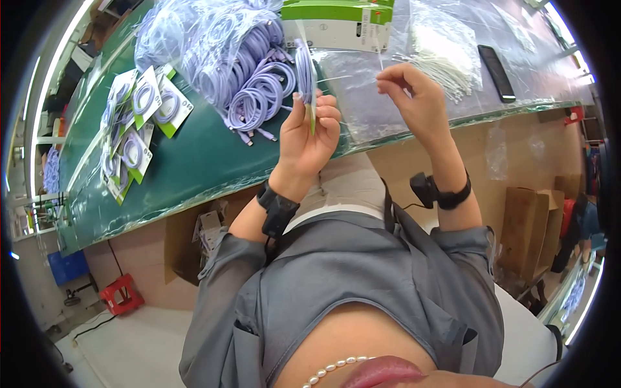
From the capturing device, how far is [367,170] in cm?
50.0

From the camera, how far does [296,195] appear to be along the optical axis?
12.11 inches

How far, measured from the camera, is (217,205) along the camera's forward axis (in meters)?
1.003

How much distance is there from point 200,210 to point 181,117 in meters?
0.689

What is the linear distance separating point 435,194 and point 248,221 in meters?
0.313

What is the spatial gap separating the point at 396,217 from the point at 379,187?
9.0 cm

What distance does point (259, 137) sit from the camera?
0.368m

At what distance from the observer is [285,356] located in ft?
0.446

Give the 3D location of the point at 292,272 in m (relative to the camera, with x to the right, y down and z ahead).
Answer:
(-0.020, 0.099, 0.223)

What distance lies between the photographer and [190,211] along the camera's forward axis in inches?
34.93

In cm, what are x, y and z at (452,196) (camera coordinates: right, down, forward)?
(21.7, 1.1, 24.3)

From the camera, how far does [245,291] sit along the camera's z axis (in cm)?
22.2

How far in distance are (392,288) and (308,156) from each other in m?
0.203

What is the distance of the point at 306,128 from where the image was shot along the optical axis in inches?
10.80

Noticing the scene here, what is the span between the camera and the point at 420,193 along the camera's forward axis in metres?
0.301

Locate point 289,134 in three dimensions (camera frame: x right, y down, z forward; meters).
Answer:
(-0.028, -0.078, 0.273)
